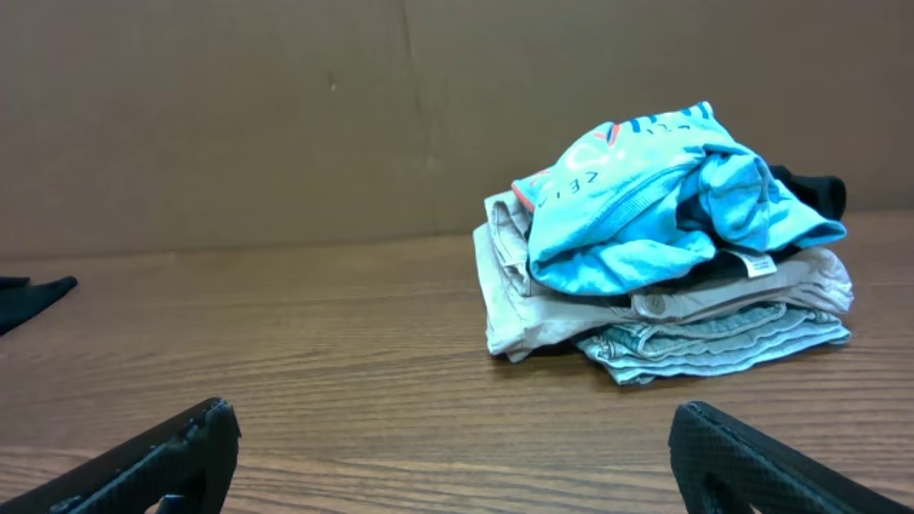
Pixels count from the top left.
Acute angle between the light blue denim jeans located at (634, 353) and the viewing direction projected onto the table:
89°
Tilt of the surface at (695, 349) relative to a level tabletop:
60°
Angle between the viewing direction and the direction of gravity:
64°
